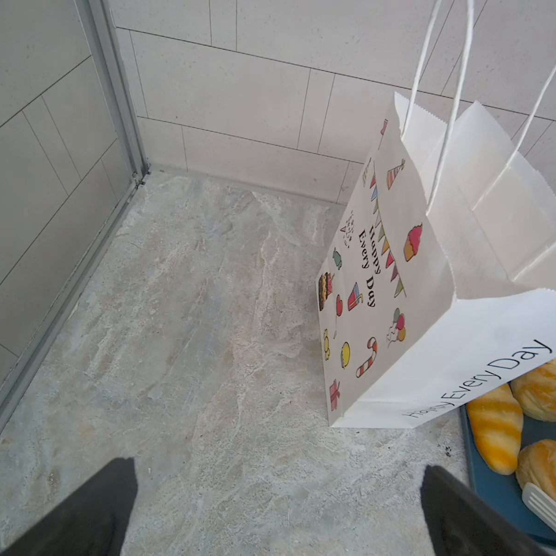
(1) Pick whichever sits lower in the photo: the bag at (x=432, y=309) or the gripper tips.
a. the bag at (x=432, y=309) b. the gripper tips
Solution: b. the gripper tips
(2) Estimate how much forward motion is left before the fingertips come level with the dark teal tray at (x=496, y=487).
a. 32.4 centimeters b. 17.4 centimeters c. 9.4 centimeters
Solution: b. 17.4 centimeters
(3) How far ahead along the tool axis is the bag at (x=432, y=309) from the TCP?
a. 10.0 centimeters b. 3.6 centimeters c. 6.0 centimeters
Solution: a. 10.0 centimeters
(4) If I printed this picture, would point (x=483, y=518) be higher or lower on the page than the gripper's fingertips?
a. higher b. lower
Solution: b. lower
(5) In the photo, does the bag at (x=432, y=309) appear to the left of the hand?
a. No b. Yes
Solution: a. No
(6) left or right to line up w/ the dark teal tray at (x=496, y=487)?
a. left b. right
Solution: b. right
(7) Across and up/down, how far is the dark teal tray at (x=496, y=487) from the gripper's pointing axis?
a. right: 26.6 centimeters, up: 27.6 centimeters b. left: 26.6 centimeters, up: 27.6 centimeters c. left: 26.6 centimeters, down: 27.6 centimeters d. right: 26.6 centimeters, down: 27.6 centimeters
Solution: d. right: 26.6 centimeters, down: 27.6 centimeters
